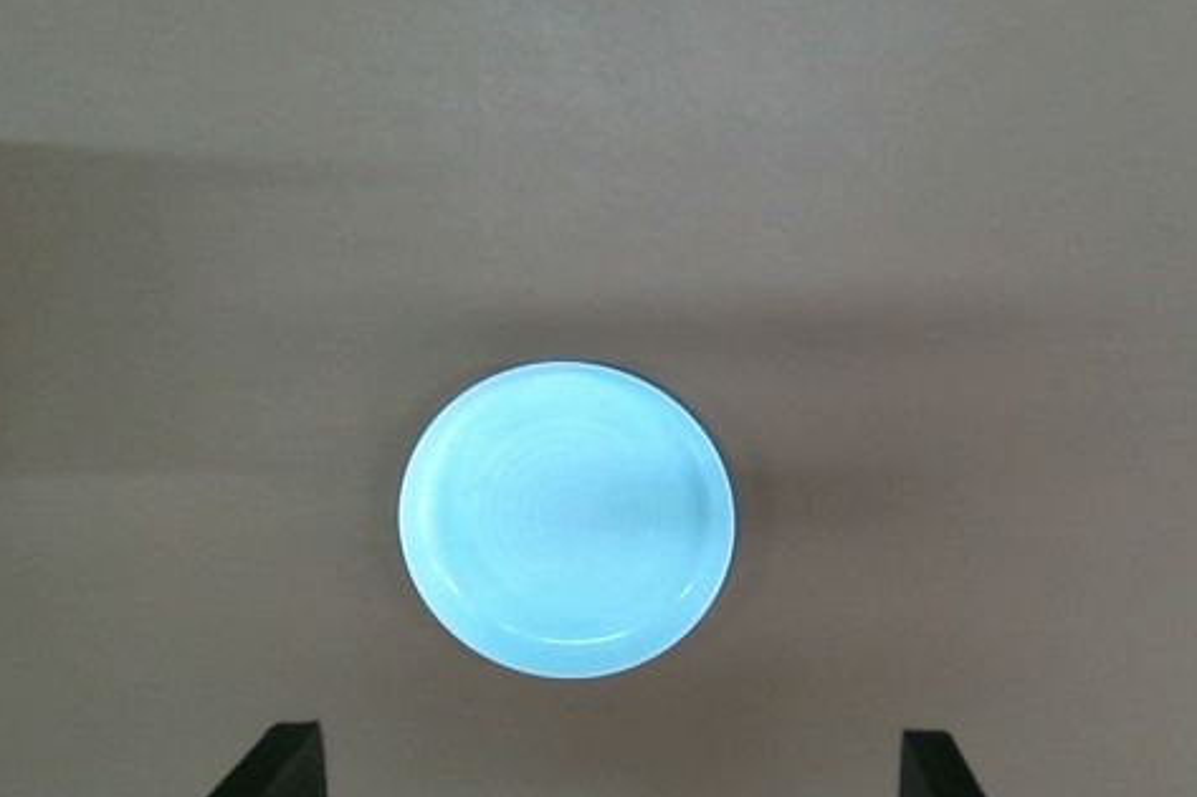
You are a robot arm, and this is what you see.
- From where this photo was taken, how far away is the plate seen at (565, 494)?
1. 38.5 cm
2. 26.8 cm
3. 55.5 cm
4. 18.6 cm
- 3
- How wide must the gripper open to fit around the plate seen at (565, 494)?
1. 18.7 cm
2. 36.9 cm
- 1
